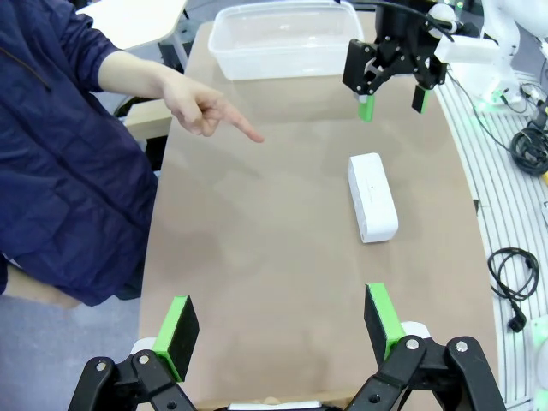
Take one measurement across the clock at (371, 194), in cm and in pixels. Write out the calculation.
Actual span ≈ 14.2 cm
Edge pixels: (362, 154), (382, 241)
Span in the image = sqrt((382 - 362)^2 + (241 - 154)^2) = 89 px
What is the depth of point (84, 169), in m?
0.462
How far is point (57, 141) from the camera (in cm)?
40.1
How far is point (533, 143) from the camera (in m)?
0.655
